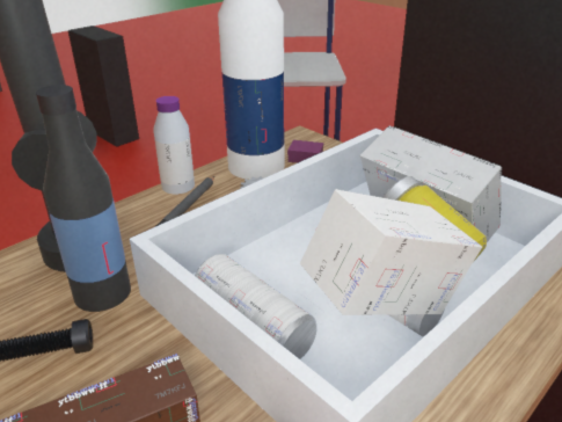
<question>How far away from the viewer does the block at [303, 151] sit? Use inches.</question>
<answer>33.0 in</answer>
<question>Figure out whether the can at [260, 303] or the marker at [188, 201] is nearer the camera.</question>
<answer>the can</answer>
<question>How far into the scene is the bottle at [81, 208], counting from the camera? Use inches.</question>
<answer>19.8 in</answer>
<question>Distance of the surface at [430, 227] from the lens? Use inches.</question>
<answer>17.9 in</answer>
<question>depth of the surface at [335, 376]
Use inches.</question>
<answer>19.3 in</answer>
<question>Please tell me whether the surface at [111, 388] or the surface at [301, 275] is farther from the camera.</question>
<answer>the surface at [301, 275]</answer>
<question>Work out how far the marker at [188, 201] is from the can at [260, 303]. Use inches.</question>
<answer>10.8 in</answer>
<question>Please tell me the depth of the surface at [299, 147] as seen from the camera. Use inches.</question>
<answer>33.4 in</answer>
